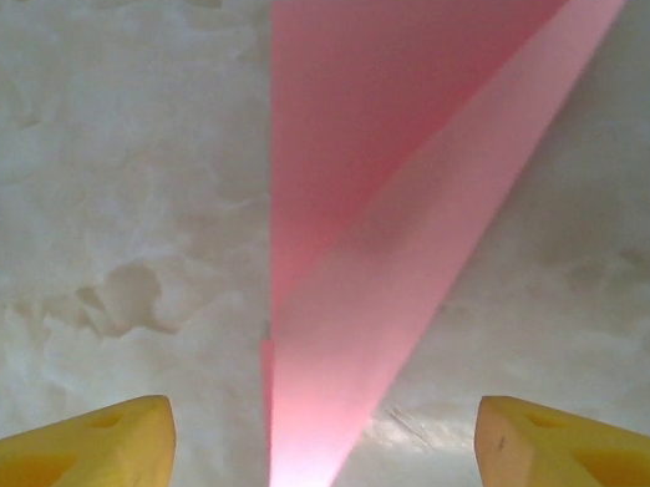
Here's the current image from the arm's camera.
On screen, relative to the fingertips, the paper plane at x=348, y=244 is higher.
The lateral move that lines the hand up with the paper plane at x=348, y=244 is 0.007 meters to the right.
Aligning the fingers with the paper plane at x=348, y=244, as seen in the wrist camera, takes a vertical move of 0.008 meters up.
